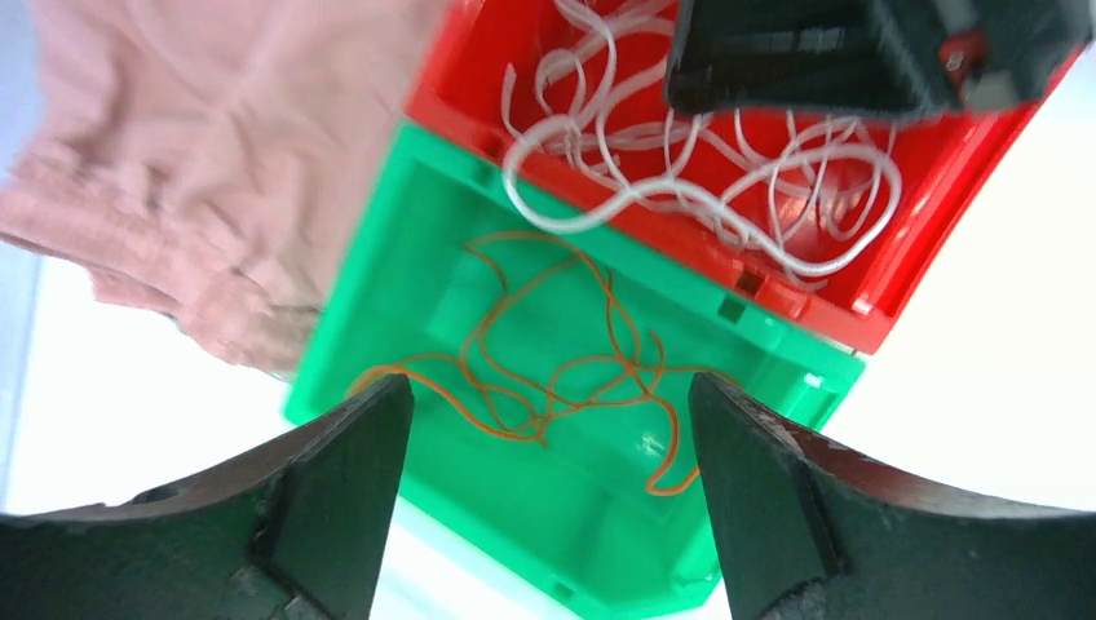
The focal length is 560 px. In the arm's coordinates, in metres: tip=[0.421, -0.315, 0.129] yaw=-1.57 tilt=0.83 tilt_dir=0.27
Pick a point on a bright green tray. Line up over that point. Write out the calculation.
Bright green tray: at (610, 545)
Where the gripper would land: (618, 331)
Gap right in the image ≈ 0.003 m
Gap up in the image ≈ -0.084 m
Image right, in the arm's axes = (cos(yaw), sin(yaw)) = (cos(-1.57), sin(-1.57)) = (0.001, -1.000)
Image up, in the arm's axes = (-sin(yaw), cos(yaw)) = (1.000, 0.001)
Move = gap right · image right + gap up · image up = 0.003 · (0.001, -1.000) + (-0.084) · (1.000, 0.001) = (-0.084, -0.003) m
Goal = tip + move = (0.421, -0.315) + (-0.084, -0.003) = (0.337, -0.318) m
Length of the move = √((-0.084)² + (-0.003)²) = 0.084 m
Lined up before the move (within 0.02 m)? 0.084 ≥ 0.02, so no
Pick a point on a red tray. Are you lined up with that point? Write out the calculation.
Red tray: at (500, 31)
Where the gripper would land: (618, 331)
Gap right in the image ≈ -0.033 m
Gap up in the image ≈ 0.114 m
Image right, in the arm's axes = (cos(yaw), sin(yaw)) = (cos(-1.57), sin(-1.57)) = (0.001, -1.000)
Image up, in the arm's axes = (-sin(yaw), cos(yaw)) = (1.000, 0.001)
Move = gap right · image right + gap up · image up = -0.033 · (0.001, -1.000) + 0.114 · (1.000, 0.001) = (0.114, 0.033) m
Goal = tip + move = (0.421, -0.315) + (0.114, 0.033) = (0.535, -0.282) m
Length of the move = √(0.114² + 0.033²) = 0.119 m
Lined up (within 0.02 m)? 0.119 ≥ 0.02, so no
